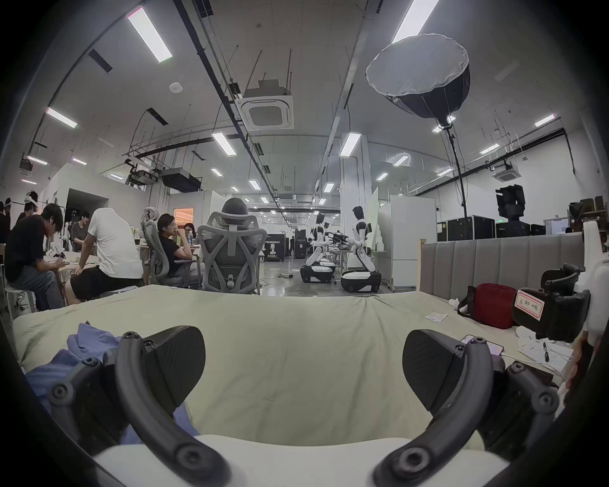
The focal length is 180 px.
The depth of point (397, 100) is 85.9 cm.
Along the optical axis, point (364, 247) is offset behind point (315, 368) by 276.2 cm.
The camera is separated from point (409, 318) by 66.6 cm.
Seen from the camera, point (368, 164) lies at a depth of 593.0 cm.
